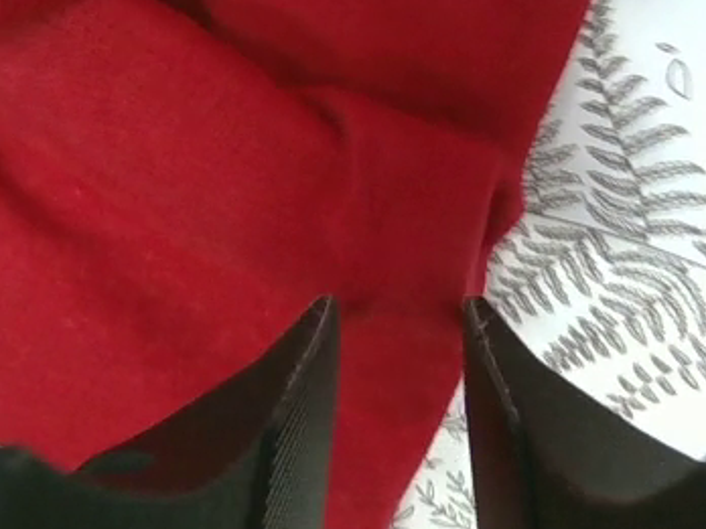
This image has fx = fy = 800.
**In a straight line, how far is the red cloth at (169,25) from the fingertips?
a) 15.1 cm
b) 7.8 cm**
b) 7.8 cm

